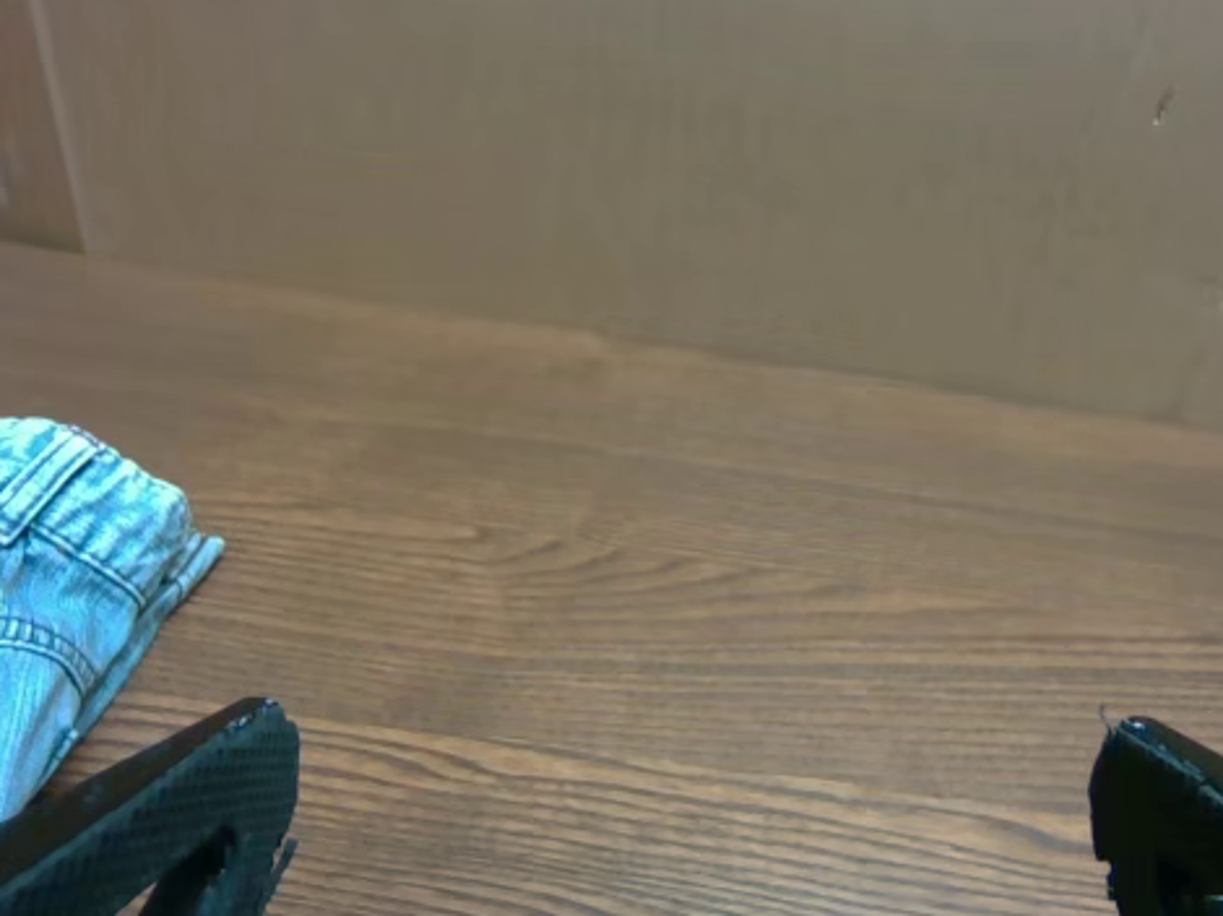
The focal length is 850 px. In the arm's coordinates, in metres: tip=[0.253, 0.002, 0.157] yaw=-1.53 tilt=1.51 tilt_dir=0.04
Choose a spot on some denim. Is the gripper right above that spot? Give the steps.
Denim: at (37, 550)
Where the gripper would land: below the picture
Gap right in the picture ≈ -0.194 m
Gap up in the picture ≈ 0.147 m
Picture right, in the arm's axes = (cos(yaw), sin(yaw)) = (cos(-1.53), sin(-1.53)) = (0.041, -0.999)
Picture up, in the arm's axes = (-sin(yaw), cos(yaw)) = (0.999, 0.041)
Move = gap right * picture right + gap up * picture up = -0.194 * (0.041, -0.999) + 0.147 * (0.999, 0.041) = (0.139, 0.200) m
New position = tip + move = (0.253, 0.002) + (0.139, 0.200) = (0.392, 0.202) m
Distance to move = sqrt(0.139^2 + 0.200^2) = 0.244 m
Lined up (within 0.02 m)? 0.244 >= 0.02, so no
